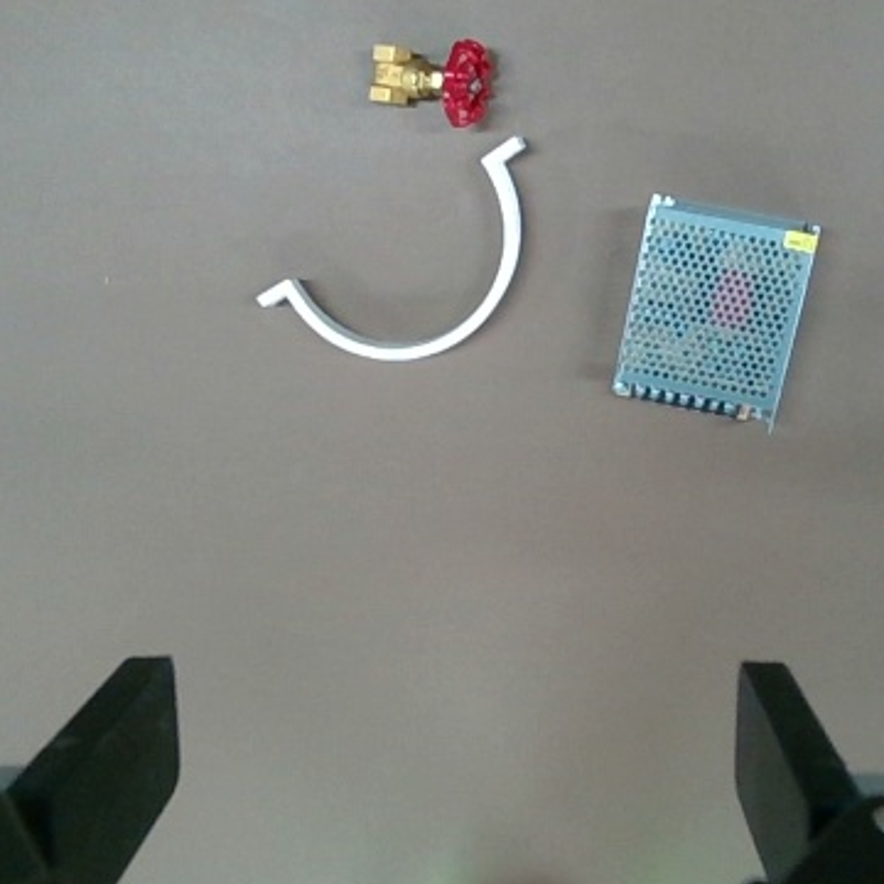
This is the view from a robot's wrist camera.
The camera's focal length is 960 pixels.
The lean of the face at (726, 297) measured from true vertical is 86 deg.
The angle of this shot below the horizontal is 71 deg.
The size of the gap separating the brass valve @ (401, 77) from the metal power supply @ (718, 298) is 14.4 centimeters.
